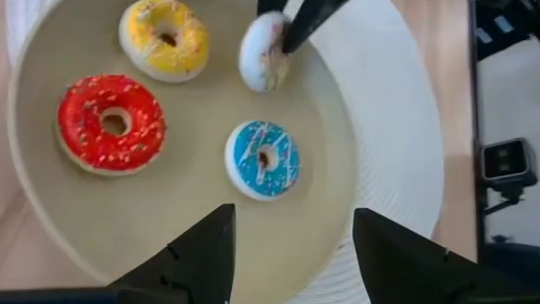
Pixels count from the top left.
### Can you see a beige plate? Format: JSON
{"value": true}

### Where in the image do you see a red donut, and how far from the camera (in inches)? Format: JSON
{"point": [110, 124], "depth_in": 6}

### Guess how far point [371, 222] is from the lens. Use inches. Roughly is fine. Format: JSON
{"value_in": 4}

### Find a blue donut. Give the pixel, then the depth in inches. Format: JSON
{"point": [265, 158], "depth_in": 8}

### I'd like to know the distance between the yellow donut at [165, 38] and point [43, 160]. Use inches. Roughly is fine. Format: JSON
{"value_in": 4}

